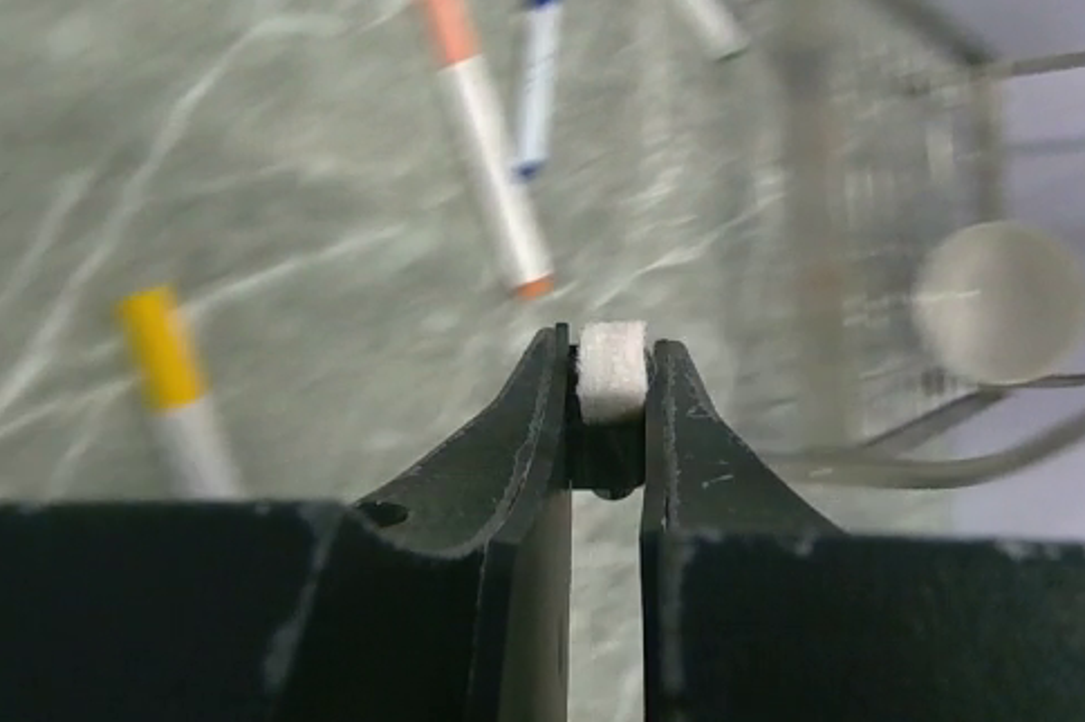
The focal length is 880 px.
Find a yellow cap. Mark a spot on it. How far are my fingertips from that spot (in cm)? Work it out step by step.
Where the fingertips would meet: at (623, 356), depth ≈ 14.9 cm
Yellow cap: at (151, 319), depth ≈ 22.2 cm
Ahead = object depth − fingertip depth = 22.2 − 14.9 = 7.3 cm
Right of the fingertips ≈ -12.3 cm
Down from the fingertips ≈ -0.1 cm
Straight-line distance = √(ahead² + right² + down²) = √(7.3² + (-12.3)² + (-0.1)²) = 14.3 cm
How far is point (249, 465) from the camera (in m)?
0.248
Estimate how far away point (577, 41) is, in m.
0.386
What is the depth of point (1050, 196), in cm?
85.6
